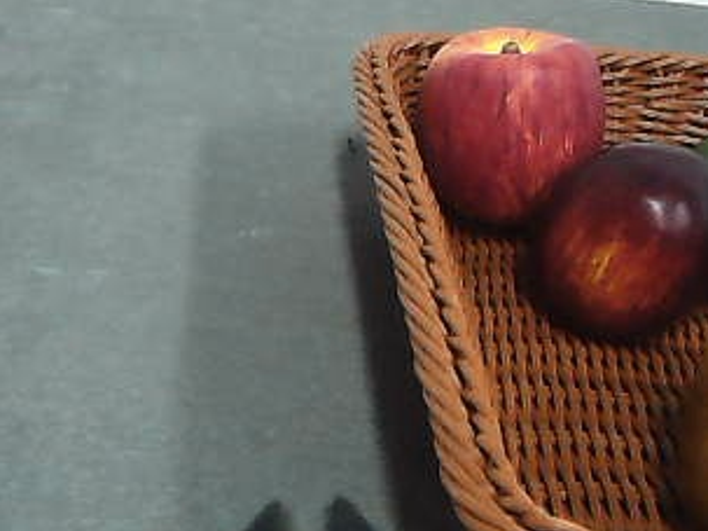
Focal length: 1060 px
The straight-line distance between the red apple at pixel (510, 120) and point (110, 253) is six inches.
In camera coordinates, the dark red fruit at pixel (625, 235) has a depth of thirteen inches.
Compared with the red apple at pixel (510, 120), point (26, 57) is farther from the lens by six inches.
